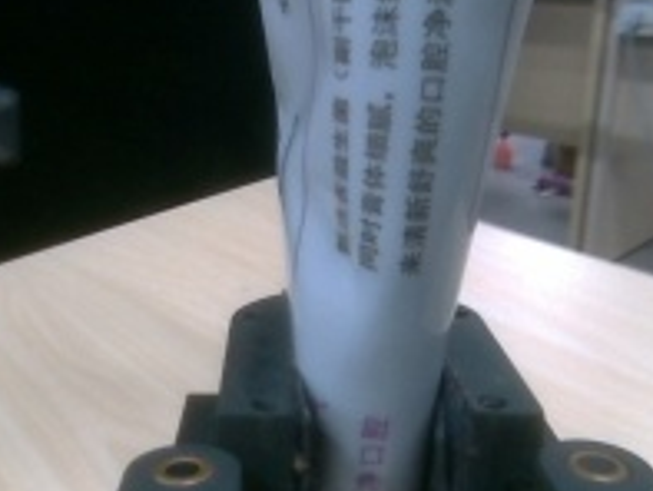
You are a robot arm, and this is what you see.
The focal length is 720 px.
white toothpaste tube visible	yes
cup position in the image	not found
